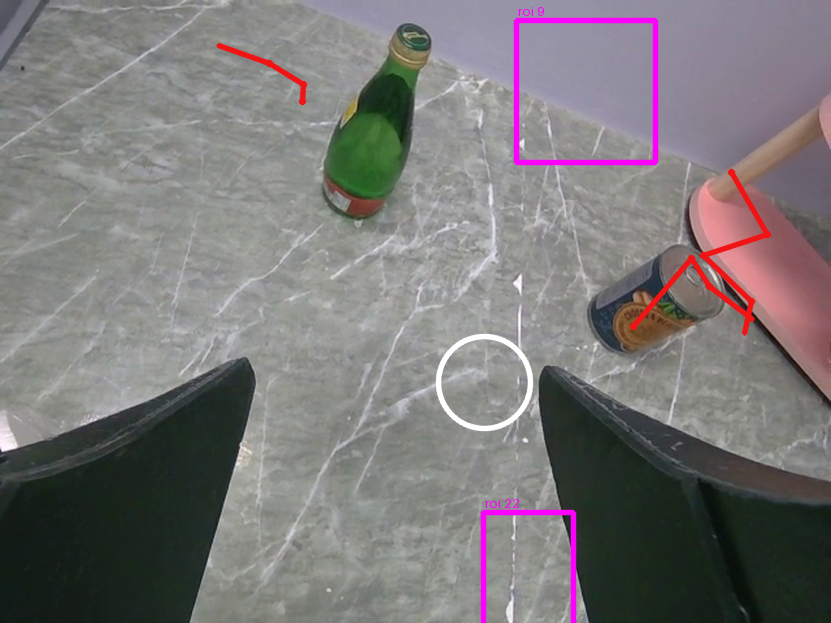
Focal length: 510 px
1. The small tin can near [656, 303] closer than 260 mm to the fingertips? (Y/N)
N
